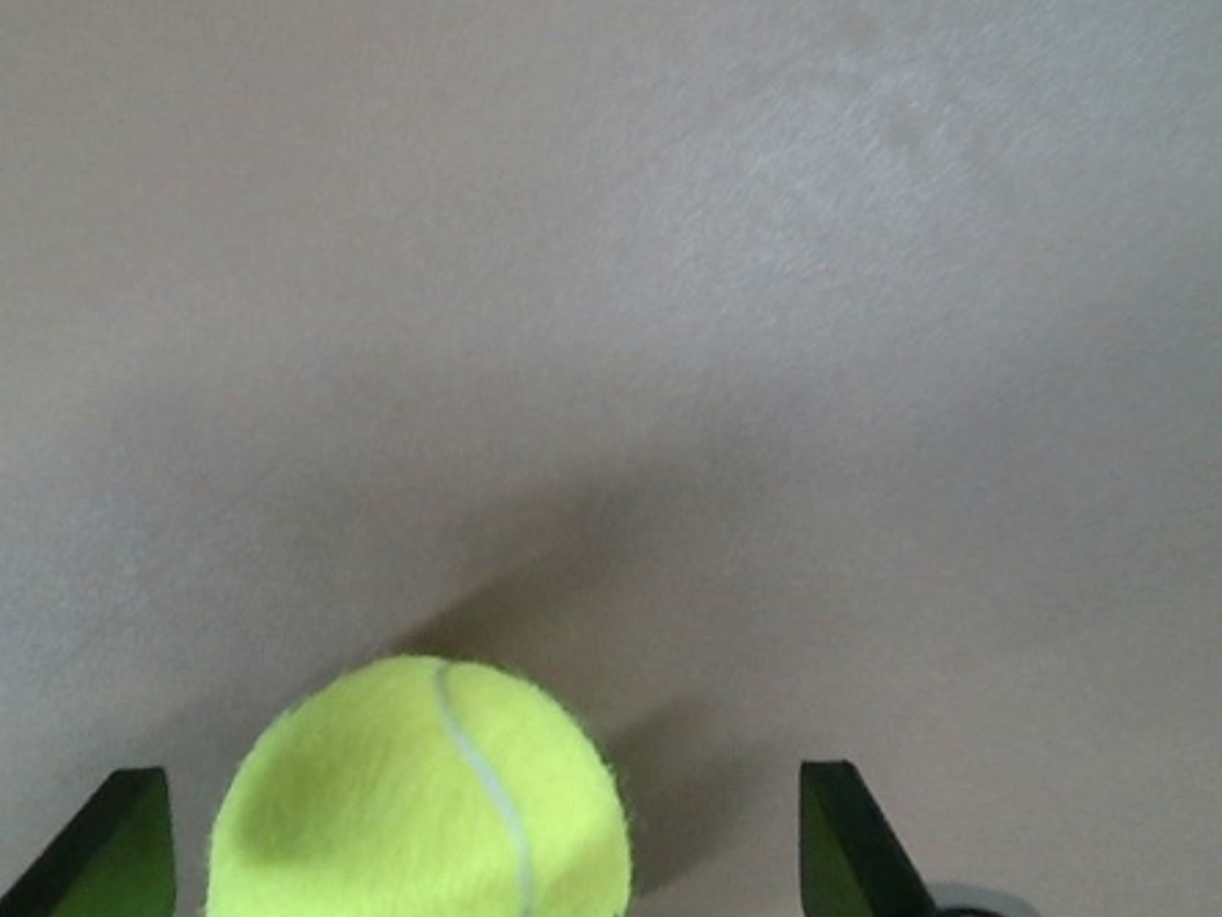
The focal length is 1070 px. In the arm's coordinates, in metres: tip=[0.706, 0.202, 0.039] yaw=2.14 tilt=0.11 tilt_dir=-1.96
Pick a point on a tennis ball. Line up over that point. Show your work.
Tennis ball: pixel (422, 855)
Going straight down, the gripper lands at: (486, 783)
Offset right in the image ~ -0.008 m
Offset up in the image ~ -0.005 m
Image right, in the arm's axes = (cos(yaw), sin(yaw)) = (cos(2.14), sin(2.14)) = (-0.539, 0.842)
Image up, in the arm's axes = (-sin(yaw), cos(yaw)) = (-0.842, -0.539)
Move = offset right * image right + offset up * image up = -0.008 * (-0.539, 0.842) + (-0.005) * (-0.842, -0.539) = (0.009, -0.004) m
Target = tip + move = (0.706, 0.202) + (0.009, -0.004) = (0.715, 0.198) m
Distance to move = sqrt(0.009**2 + (-0.004)**2) = 0.010 m
Lined up before moving (within 0.02 m)? 0.010 < 0.02, so yes
